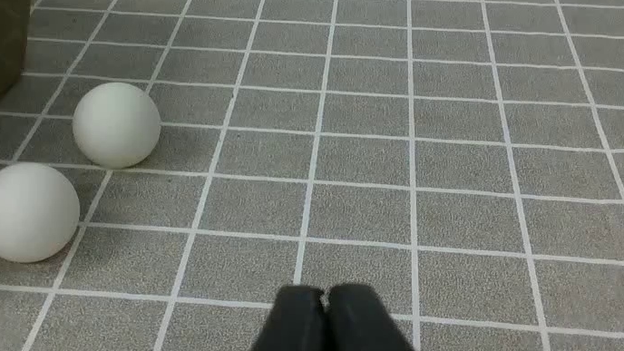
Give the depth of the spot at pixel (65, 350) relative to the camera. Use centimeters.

31.2 cm

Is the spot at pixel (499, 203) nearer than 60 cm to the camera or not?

yes

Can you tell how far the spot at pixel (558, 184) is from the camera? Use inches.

15.6 in

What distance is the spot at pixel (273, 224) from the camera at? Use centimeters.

36.9 cm

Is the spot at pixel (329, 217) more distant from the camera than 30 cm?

yes

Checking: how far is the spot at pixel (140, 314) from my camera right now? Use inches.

12.9 in

